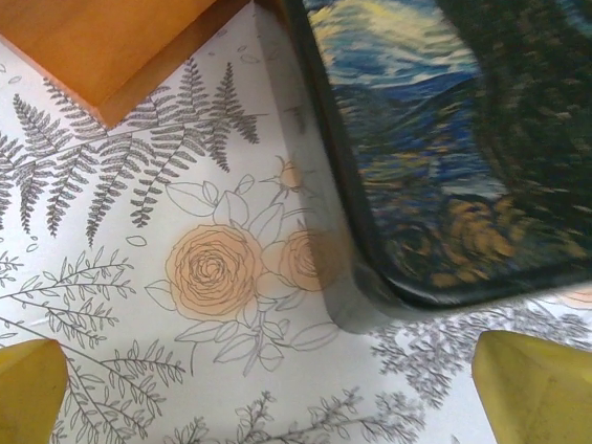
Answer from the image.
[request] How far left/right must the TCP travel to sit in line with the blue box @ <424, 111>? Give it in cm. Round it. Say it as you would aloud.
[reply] four centimetres right
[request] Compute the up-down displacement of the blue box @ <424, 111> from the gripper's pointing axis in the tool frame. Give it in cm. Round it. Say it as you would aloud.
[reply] five centimetres up
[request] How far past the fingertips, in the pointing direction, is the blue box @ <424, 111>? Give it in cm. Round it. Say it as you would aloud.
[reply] two centimetres
